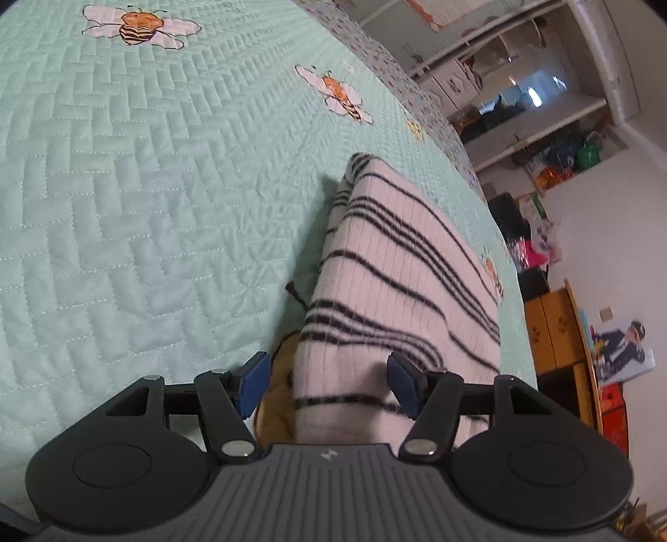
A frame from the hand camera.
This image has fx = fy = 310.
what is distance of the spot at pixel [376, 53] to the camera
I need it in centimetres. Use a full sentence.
The spot at pixel [376, 53] lies at roughly 93.6 cm from the camera.

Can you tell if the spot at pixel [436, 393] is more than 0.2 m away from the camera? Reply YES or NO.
NO

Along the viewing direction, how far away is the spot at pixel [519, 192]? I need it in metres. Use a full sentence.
The range from the camera to the spot at pixel [519, 192] is 2.253 m.

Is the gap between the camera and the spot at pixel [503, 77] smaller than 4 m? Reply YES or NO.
YES

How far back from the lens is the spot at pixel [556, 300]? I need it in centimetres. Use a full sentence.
From the lens, the spot at pixel [556, 300] is about 125.9 cm away.

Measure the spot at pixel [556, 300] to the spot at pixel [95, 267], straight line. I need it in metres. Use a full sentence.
The actual distance between the spot at pixel [556, 300] and the spot at pixel [95, 267] is close to 1.701 m.

